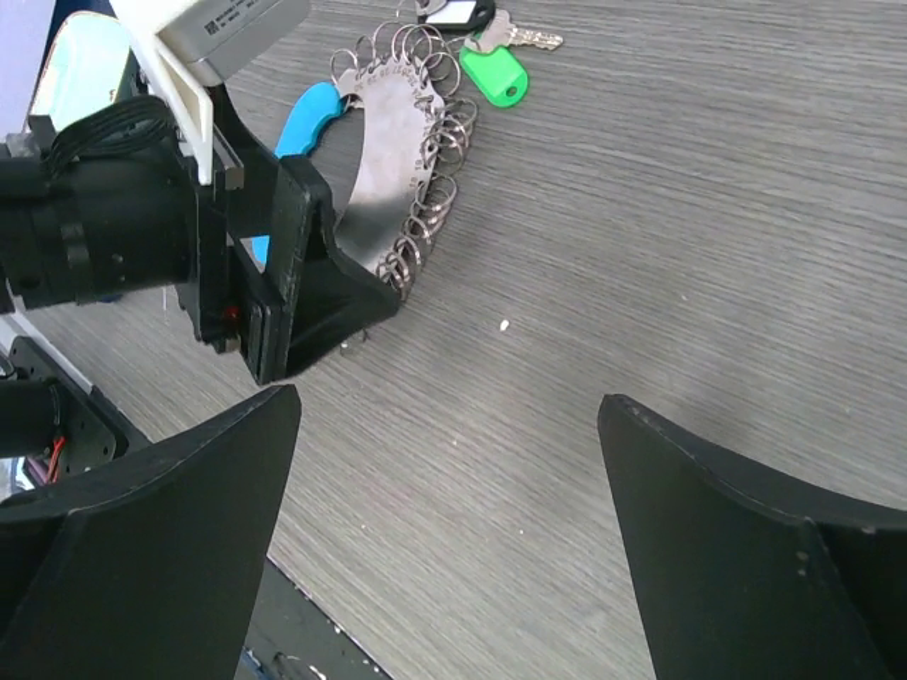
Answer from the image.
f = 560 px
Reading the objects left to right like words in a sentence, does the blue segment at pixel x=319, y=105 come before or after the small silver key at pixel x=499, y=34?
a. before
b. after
a
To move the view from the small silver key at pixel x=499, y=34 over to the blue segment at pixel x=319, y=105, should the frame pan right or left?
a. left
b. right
a
